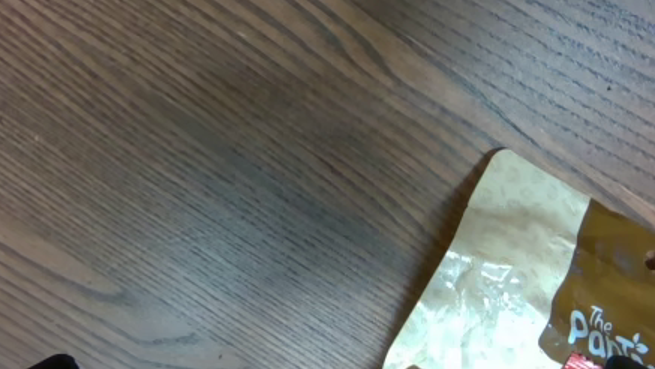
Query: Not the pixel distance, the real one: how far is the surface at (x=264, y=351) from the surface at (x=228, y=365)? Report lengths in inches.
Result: 0.8 in.
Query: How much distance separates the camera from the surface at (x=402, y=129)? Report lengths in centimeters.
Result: 19.4 cm.
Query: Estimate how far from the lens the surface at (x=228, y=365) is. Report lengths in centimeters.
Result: 23.2 cm.
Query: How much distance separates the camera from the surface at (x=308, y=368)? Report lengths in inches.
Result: 9.0 in.
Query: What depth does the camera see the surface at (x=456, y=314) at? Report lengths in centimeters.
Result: 19.2 cm.
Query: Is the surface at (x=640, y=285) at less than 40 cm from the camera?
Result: Yes.
